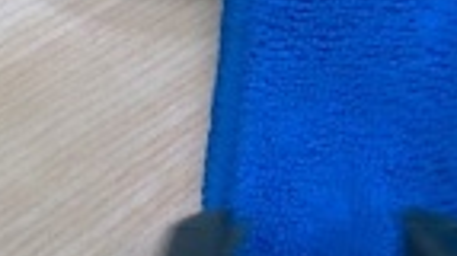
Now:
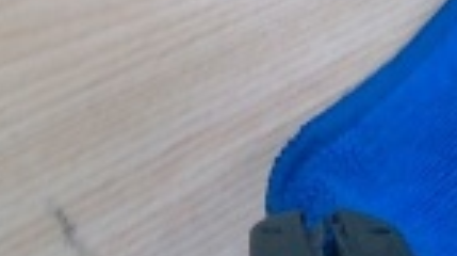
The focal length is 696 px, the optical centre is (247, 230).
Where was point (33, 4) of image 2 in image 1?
out of view
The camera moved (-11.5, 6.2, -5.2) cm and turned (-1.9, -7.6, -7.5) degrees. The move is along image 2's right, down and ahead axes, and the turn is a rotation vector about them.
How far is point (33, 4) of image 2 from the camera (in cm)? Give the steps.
Same point in image 1: out of view, so can't triangulate
Depth ≈ 17.5 cm
